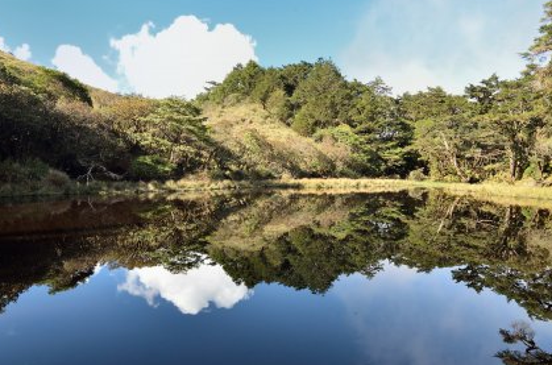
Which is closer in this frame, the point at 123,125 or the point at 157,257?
the point at 157,257

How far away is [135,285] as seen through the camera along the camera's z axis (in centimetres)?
836

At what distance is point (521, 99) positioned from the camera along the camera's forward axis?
37607mm

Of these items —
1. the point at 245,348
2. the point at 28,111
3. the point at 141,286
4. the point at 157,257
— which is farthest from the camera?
the point at 28,111

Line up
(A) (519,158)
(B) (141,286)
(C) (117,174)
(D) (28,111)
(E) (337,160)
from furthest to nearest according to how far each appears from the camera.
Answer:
1. (E) (337,160)
2. (A) (519,158)
3. (C) (117,174)
4. (D) (28,111)
5. (B) (141,286)

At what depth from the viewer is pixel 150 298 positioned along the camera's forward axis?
300 inches

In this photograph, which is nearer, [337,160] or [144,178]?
[144,178]

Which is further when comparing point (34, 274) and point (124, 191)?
point (124, 191)

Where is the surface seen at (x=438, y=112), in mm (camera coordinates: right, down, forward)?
(23906, -10241, 58798)

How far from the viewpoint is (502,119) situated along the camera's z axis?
37774 mm

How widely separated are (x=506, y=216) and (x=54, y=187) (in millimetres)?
26138

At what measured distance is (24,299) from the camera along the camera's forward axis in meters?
7.28

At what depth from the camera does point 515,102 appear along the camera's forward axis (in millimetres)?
37836

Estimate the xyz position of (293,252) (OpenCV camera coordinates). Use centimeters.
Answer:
(51, 202, 1150)

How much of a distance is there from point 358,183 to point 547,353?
127ft

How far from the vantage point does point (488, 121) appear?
41.2m

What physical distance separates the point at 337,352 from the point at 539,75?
19.0 meters

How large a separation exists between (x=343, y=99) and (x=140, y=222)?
60831 millimetres

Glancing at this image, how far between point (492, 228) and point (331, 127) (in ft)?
170

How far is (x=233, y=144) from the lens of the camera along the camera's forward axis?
42.6 m

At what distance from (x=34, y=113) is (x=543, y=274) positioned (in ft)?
94.2

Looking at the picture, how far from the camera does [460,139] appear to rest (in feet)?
152

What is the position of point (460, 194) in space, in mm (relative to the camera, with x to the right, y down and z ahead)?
(16915, 1083, 35958)
